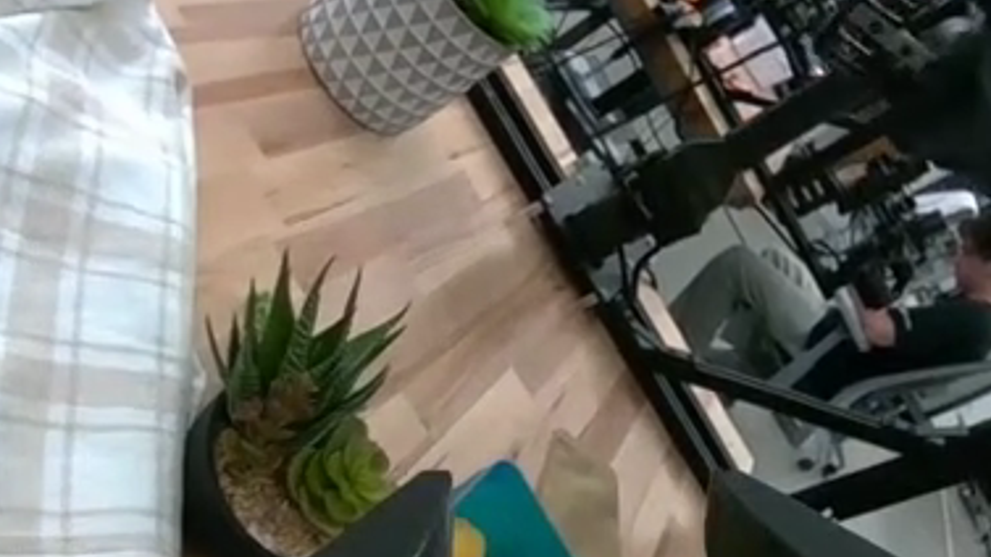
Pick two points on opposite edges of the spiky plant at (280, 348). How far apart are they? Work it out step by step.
True size ≈ 6.7 cm
Endpoints: (245, 306), (343, 422)
Apparent size = √((343 - 245)² + (422 - 306)²) = 152 px
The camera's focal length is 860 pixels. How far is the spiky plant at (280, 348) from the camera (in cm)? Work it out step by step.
Depth = focal length · true size / apparent size = 860 · 6.7 / 152 = 37.9 cm
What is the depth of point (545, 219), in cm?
87.0
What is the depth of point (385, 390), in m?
0.569
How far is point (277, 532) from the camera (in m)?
0.379
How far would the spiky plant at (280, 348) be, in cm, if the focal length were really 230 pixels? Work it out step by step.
Depth = focal length · true size / apparent size = 230 · 6.7 / 152 = 10.1 cm
